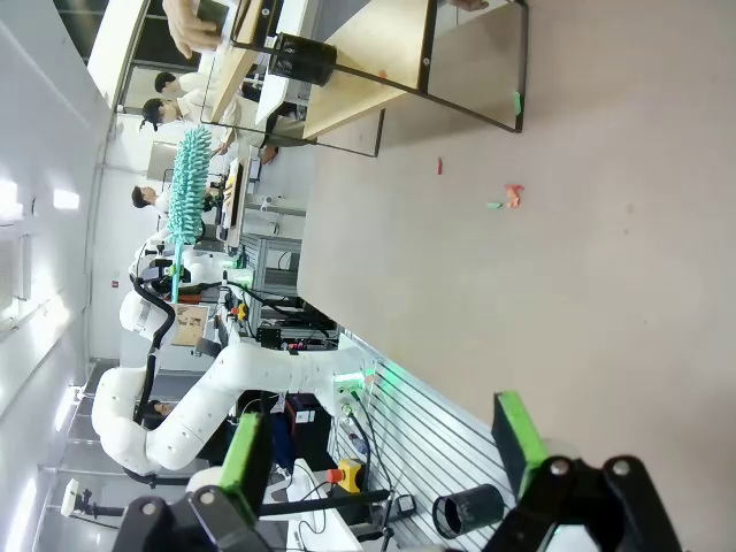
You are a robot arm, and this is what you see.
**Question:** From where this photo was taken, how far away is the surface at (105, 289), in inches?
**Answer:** 199.0 in.

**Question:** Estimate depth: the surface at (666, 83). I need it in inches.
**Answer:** 11.6 in.

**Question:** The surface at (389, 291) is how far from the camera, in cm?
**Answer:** 75.4 cm.

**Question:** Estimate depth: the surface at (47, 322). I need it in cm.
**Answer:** 323.9 cm.

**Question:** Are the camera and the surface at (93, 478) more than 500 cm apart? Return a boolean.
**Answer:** False

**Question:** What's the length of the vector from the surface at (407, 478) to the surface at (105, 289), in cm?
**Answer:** 568.2 cm.

